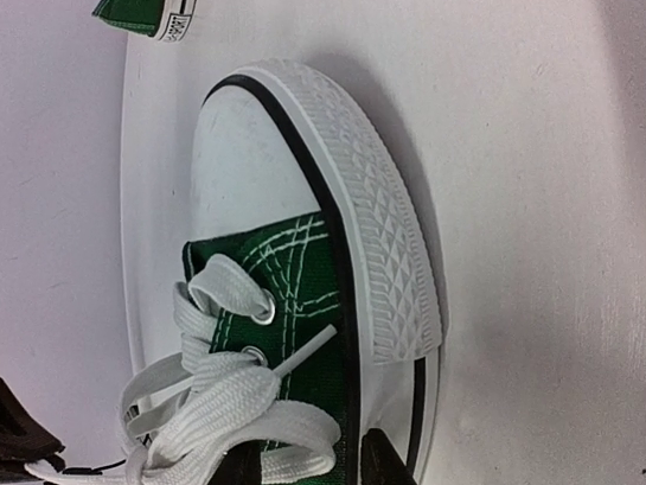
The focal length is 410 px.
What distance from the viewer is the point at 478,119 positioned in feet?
0.30

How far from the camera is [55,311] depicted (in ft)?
1.77

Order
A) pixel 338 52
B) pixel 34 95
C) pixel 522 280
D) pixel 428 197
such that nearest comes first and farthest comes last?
pixel 522 280, pixel 428 197, pixel 338 52, pixel 34 95

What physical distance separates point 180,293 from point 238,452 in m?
0.06

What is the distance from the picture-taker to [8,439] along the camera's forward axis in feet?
0.35

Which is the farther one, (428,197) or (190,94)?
(190,94)

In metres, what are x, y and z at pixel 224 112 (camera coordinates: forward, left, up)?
(0.109, 0.028, 0.037)

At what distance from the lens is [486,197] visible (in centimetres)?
9.1

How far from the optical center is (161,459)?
9.8cm

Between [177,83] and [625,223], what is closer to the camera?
[625,223]

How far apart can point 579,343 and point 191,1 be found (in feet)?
1.05

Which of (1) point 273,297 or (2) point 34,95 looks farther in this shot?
(2) point 34,95

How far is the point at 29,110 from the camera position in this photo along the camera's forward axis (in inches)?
20.41

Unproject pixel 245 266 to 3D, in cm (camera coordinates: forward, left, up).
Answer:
(10.2, 1.9, -0.6)

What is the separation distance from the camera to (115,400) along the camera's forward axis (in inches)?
23.21

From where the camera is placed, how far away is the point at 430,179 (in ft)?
0.34

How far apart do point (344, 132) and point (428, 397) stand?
71 millimetres

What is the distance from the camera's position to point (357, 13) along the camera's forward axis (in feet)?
0.40

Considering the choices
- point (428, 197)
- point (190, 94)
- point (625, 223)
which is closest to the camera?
point (625, 223)

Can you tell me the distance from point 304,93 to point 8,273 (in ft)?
2.07

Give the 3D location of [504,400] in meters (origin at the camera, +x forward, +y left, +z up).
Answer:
(0.087, -0.044, -0.038)

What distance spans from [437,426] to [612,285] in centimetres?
6.2

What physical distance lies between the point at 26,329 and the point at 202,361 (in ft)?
1.96
